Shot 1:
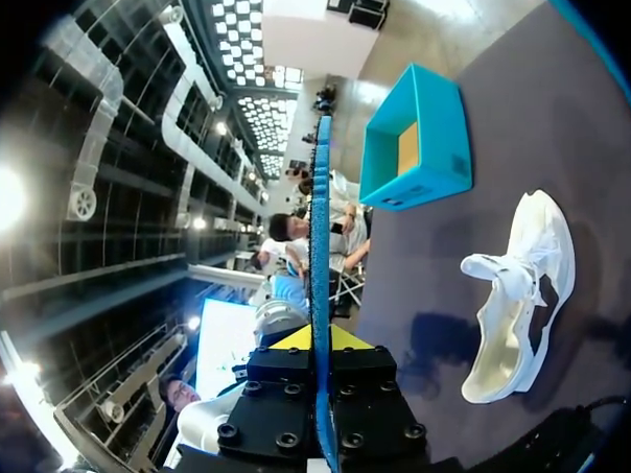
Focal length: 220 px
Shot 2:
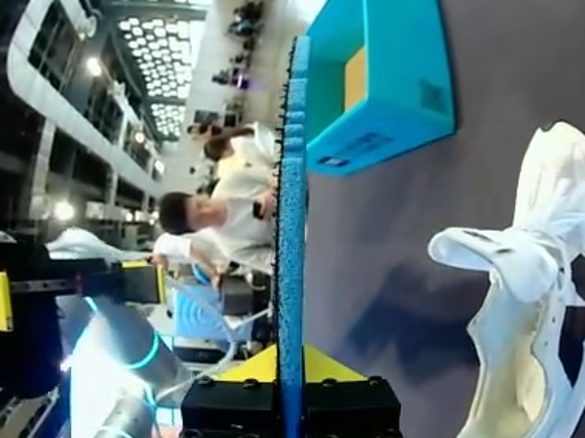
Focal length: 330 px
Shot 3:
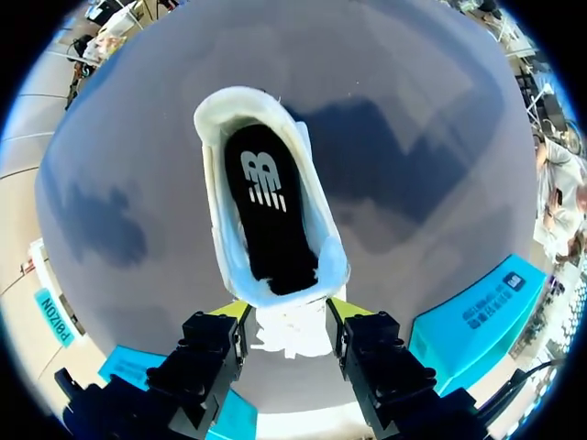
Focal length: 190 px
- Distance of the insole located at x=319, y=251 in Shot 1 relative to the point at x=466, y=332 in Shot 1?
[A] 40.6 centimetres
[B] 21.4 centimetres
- A
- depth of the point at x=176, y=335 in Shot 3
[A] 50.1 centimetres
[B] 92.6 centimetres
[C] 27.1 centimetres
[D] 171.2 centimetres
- C
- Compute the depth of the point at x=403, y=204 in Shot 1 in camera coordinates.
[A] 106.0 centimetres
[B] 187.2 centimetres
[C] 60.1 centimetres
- C
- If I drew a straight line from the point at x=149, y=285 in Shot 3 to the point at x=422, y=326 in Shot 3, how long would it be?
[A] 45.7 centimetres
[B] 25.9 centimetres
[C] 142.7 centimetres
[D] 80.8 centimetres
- A
